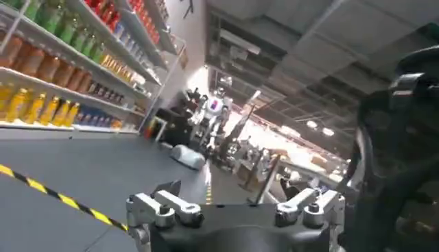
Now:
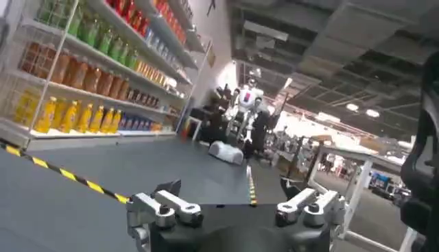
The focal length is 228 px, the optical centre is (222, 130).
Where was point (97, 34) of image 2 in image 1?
[59, 21]
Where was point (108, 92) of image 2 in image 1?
[66, 83]
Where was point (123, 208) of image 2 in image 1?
[66, 210]
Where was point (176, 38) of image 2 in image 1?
[148, 36]
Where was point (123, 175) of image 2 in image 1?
[71, 174]
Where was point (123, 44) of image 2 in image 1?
[88, 35]
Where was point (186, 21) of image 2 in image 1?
[160, 21]
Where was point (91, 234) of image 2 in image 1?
[22, 239]
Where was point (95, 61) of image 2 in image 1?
[54, 49]
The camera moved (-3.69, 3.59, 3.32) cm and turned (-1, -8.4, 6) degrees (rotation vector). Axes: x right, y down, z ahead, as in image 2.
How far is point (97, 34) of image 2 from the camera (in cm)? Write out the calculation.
Same point in image 1: (59, 21)
Lens distortion: small
Without the rotation = (59, 21) rotated by (1, 8.4, -6) degrees = (95, 41)
Shift in y = 41 − 34 = 7 px, too small to triangulate
Depth by eye ≈ 166.7 cm
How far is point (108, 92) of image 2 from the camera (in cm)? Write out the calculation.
Same point in image 1: (66, 83)
Lens distortion: small
Without the rotation = (66, 83) rotated by (1, 8.4, -6) degrees = (107, 97)
Shift in y = 97 − 92 = 5 px, too small to triangulate
Depth by eye ≈ 195.1 cm
